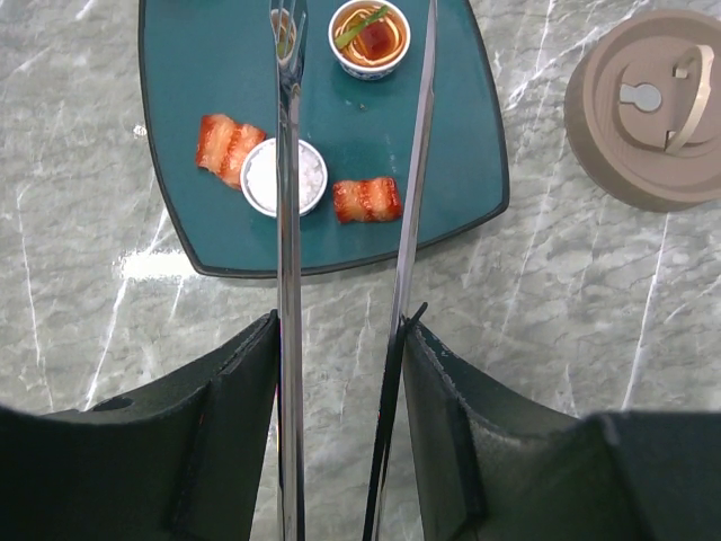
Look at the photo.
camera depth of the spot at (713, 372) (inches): 9.9
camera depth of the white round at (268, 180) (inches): 8.5
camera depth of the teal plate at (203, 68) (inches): 9.4
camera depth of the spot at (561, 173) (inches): 10.2
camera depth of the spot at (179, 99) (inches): 9.3
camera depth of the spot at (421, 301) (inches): 9.8
